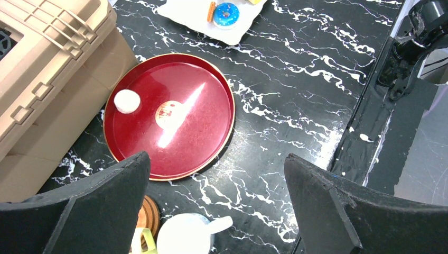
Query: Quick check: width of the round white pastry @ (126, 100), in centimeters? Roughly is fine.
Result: 6 centimeters wide.
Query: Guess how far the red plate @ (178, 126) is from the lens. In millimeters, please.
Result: Around 520 millimeters.
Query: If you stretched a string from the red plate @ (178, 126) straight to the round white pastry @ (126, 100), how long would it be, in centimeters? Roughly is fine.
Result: Around 14 centimeters.
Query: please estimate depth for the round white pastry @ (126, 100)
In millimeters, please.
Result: Roughly 528 millimeters from the viewpoint.
